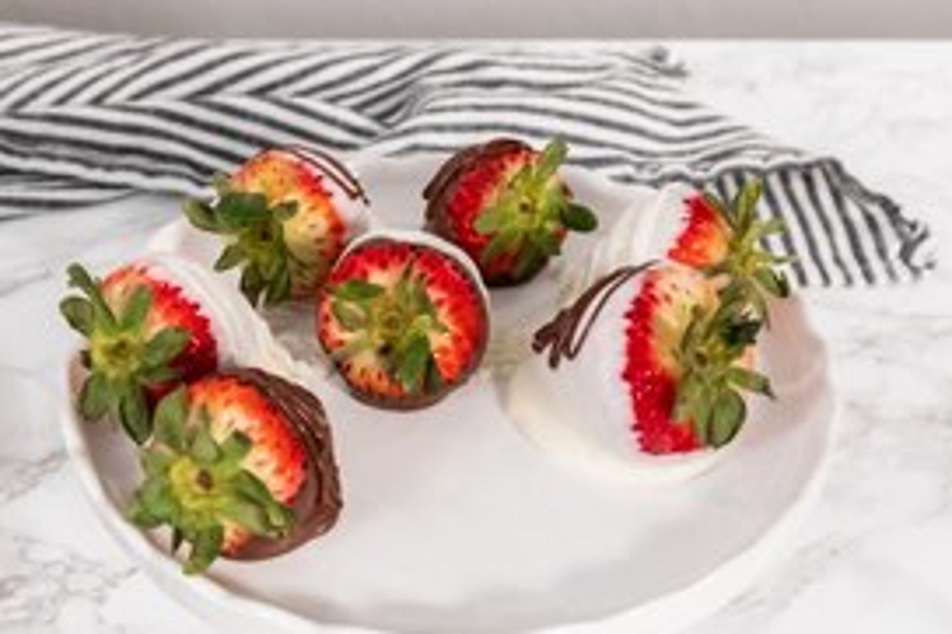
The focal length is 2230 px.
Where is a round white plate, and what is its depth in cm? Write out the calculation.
Location: (498, 488)
Edges: (106, 509), (820, 460)
Apparent size = sqrt((820 - 106)**2 + (509 - 460)**2) = 716 px
Actual size ~ 18.6 cm
Depth = focal length * actual size / apparent size = 2230 * 18.6 / 716 = 57.9 cm
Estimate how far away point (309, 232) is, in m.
0.635
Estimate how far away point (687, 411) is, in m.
0.568
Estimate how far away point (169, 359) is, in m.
0.584
